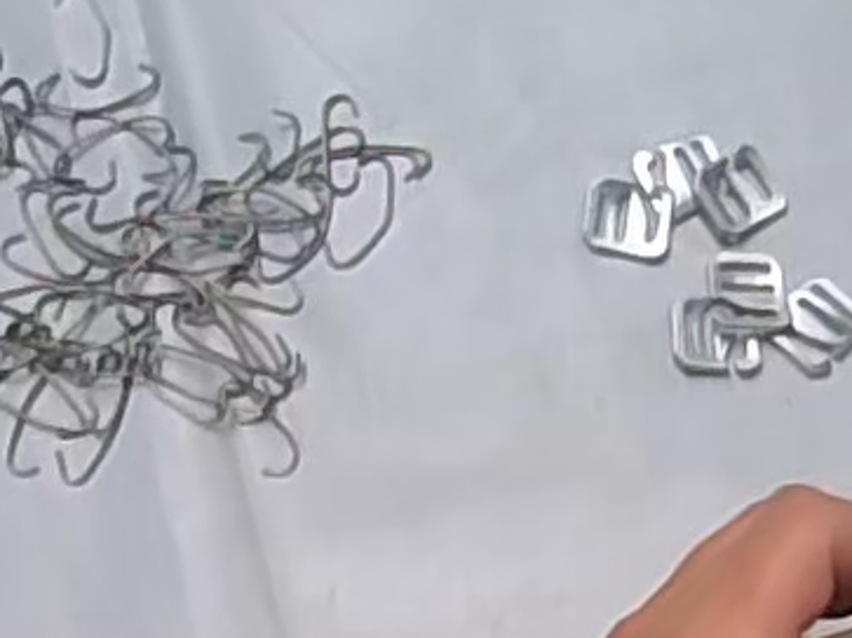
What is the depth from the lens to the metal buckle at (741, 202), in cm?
42.6
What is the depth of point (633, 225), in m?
0.424
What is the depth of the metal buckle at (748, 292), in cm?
41.8
